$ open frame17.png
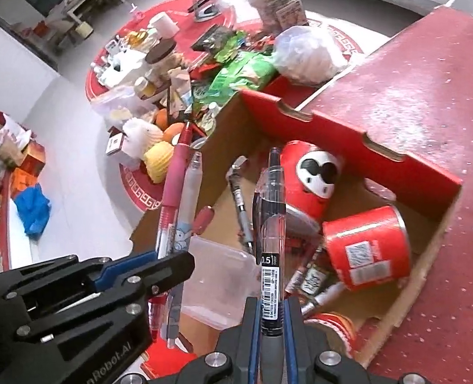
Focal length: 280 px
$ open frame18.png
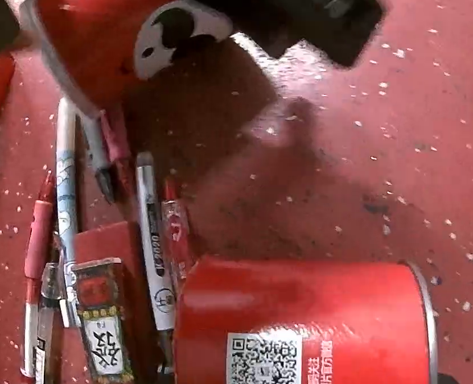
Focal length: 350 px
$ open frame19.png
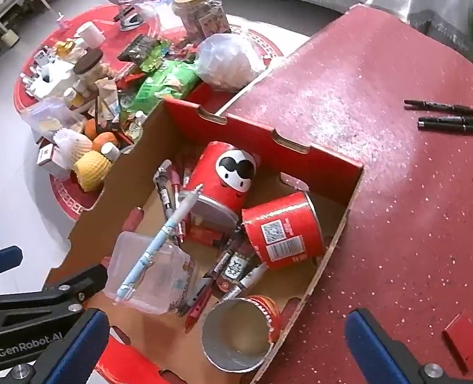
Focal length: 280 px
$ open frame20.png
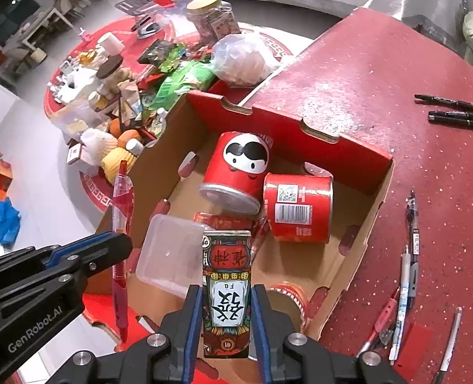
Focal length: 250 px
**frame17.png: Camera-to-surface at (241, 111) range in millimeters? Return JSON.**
{"estimate_mm": 322}

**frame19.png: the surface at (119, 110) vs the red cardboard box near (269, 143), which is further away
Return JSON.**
{"estimate": "surface at (119, 110)"}

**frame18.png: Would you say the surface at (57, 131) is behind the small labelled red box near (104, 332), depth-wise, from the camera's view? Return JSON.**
{"estimate": true}

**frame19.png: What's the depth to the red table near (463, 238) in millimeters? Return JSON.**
{"estimate_mm": 266}

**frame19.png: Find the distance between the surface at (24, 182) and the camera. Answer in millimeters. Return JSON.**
{"estimate_mm": 1245}

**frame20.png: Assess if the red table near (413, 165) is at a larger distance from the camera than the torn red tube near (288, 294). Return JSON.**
{"estimate": true}

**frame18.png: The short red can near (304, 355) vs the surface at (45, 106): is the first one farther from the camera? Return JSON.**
{"estimate": false}

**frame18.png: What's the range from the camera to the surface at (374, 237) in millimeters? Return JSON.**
{"estimate_mm": 129}

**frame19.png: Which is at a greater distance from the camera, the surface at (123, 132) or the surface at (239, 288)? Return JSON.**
{"estimate": "surface at (123, 132)"}

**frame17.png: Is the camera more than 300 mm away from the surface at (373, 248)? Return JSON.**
{"estimate": false}

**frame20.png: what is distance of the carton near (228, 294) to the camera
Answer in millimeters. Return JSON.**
{"estimate_mm": 118}

